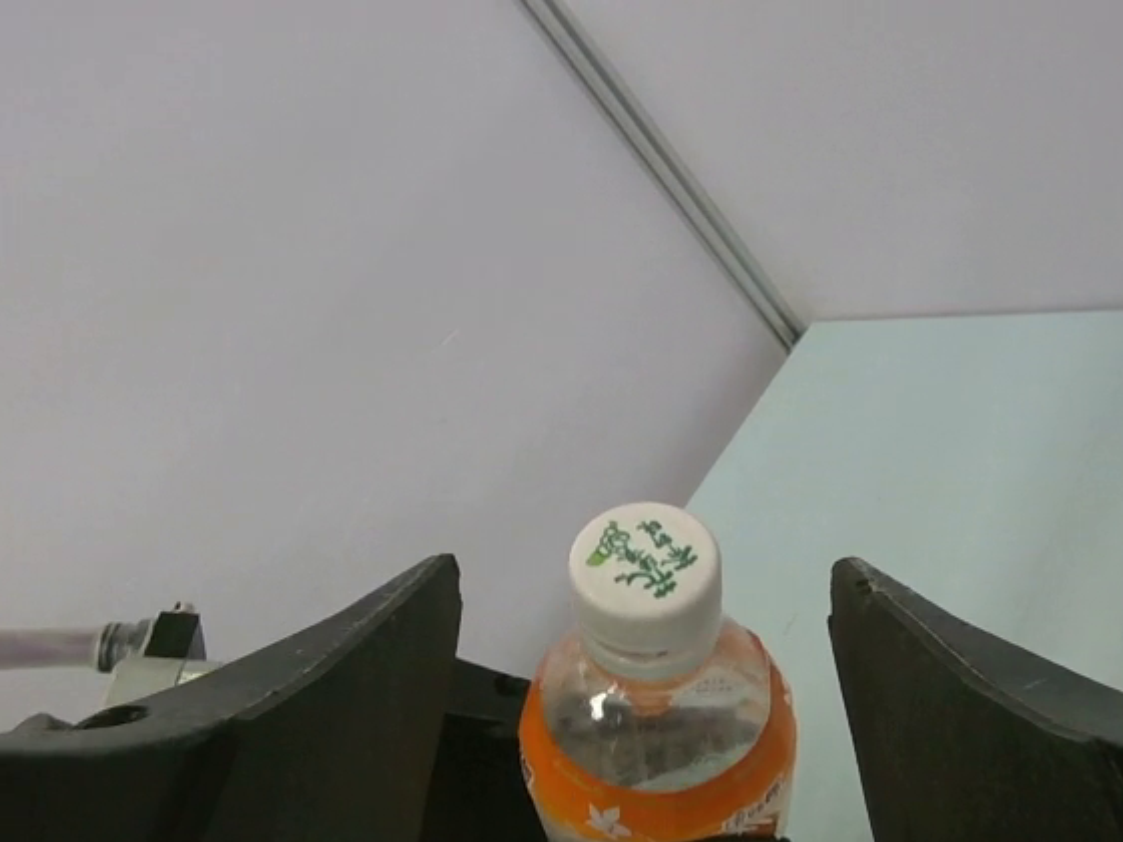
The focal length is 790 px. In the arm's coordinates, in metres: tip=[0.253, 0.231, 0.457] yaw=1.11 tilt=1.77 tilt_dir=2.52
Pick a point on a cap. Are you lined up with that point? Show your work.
Cap: at (646, 560)
Going straight down, the gripper lands at: (657, 589)
Offset right in the image: about -0.001 m
Offset up in the image: about 0.006 m
Image right, in the arm's axes = (cos(yaw), sin(yaw)) = (cos(1.11), sin(1.11)) = (0.445, 0.896)
Image up, in the arm's axes = (-sin(yaw), cos(yaw)) = (-0.896, 0.445)
Move = offset right * image right + offset up * image up = -0.001 * (0.445, 0.896) + 0.006 * (-0.896, 0.445) = (-0.006, 0.002) m
Goal = tip + move = (0.253, 0.231) + (-0.006, 0.002) = (0.247, 0.233) m
Distance to move = sqrt((-0.006)^2 + 0.002^2) = 0.006 m
Lined up (within 0.02 m)? 0.006 < 0.02, so yes
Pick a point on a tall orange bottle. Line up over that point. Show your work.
Tall orange bottle: at (660, 722)
Going straight down, the gripper lands at: (657, 589)
Offset right in the image: about -0.024 m
Offset up in the image: about -0.002 m
Image right, in the arm's axes = (cos(yaw), sin(yaw)) = (cos(1.11), sin(1.11)) = (0.445, 0.896)
Image up, in the arm's axes = (-sin(yaw), cos(yaw)) = (-0.896, 0.445)
Move = offset right * image right + offset up * image up = -0.024 * (0.445, 0.896) + (-0.002) * (-0.896, 0.445) = (-0.009, -0.022) m
Goal = tip + move = (0.253, 0.231) + (-0.009, -0.022) = (0.244, 0.209) m
Distance to move = sqrt((-0.009)^2 + (-0.022)^2) = 0.024 m
Lined up to begin with (within 0.02 m)? 0.024 >= 0.02, so no
